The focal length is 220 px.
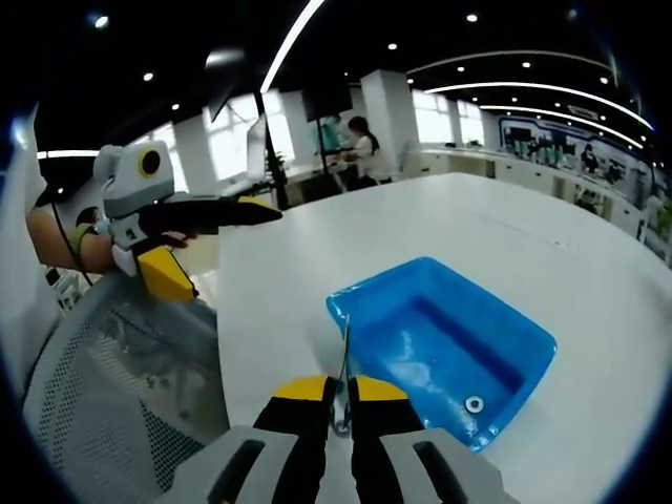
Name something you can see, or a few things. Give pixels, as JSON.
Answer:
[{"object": "tweezers", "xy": [345, 352]}]

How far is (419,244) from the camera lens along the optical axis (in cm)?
36.6

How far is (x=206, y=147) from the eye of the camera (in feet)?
9.85

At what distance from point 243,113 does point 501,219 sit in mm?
4287

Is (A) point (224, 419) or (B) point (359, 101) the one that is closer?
(A) point (224, 419)

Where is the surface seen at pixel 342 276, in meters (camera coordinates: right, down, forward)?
(0.006, 0.012, 0.317)

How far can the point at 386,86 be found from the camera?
2814 mm

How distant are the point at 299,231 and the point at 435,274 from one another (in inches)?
14.33

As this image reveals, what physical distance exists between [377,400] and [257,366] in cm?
16.3

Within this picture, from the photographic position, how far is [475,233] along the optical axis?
0.37 metres

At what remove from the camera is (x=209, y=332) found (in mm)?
243

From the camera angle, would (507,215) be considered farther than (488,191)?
No

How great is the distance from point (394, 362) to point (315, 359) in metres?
0.07

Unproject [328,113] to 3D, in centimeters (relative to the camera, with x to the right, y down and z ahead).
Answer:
(-8.8, -127.3, 150.9)

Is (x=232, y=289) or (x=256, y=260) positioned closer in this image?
(x=232, y=289)

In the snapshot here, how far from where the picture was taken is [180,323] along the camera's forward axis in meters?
0.21

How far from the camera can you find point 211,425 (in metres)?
0.14

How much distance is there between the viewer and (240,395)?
0.17m
